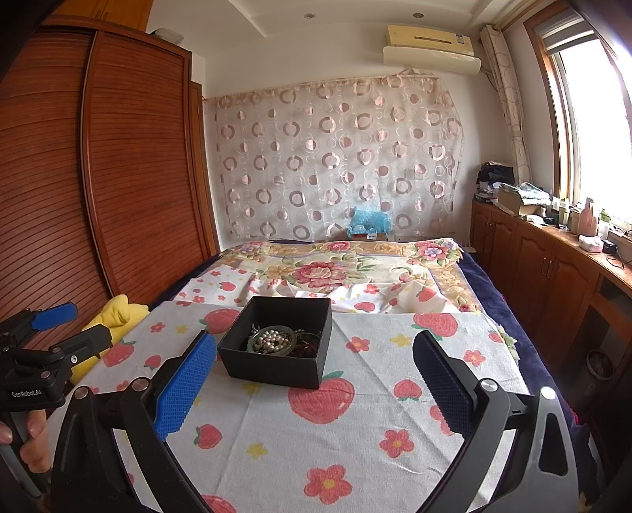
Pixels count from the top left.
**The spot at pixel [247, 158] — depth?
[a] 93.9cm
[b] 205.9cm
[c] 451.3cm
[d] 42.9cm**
[b]

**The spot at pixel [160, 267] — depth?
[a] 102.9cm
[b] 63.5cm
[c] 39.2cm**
[a]

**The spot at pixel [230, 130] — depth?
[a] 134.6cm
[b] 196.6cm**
[b]

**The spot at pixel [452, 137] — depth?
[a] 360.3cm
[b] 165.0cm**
[b]

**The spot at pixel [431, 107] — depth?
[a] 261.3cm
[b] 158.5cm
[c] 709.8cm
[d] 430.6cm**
[b]

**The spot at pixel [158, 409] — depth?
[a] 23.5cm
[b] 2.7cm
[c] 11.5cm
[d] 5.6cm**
[d]

